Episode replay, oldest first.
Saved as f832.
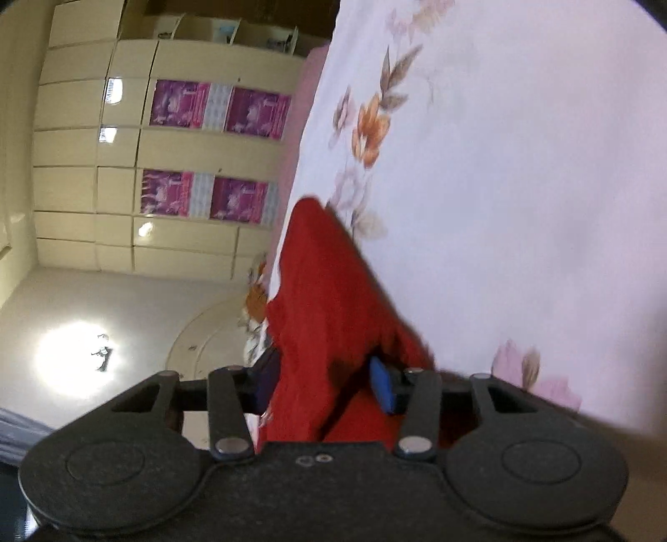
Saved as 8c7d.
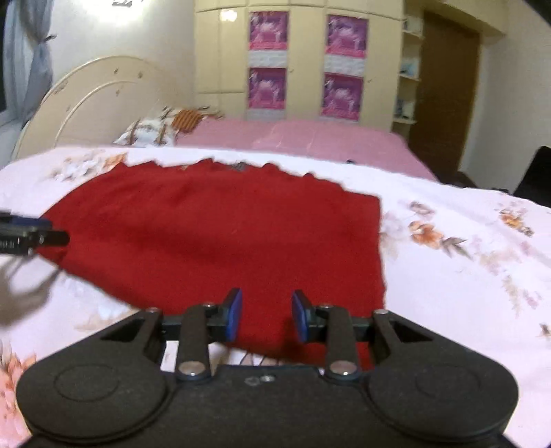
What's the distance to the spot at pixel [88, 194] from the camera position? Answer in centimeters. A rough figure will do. 30
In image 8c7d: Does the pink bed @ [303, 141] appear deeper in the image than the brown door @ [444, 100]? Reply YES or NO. NO
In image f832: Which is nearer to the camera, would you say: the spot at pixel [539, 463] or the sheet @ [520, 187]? spot at pixel [539, 463]
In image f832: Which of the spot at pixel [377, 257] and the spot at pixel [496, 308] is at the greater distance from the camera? spot at pixel [377, 257]
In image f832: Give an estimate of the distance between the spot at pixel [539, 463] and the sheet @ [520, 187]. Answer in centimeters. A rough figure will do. 9
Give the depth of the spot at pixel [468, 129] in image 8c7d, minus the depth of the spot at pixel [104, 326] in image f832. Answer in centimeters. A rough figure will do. 44
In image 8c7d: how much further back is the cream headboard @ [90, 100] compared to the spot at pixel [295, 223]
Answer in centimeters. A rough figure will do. 87
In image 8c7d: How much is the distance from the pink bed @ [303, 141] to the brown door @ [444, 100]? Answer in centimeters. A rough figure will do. 238
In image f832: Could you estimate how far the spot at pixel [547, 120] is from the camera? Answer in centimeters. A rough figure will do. 7
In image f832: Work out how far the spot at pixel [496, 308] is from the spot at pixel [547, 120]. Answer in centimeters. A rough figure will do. 7
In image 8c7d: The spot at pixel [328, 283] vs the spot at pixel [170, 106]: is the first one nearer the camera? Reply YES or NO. YES
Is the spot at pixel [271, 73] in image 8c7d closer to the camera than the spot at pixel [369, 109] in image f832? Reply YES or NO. NO
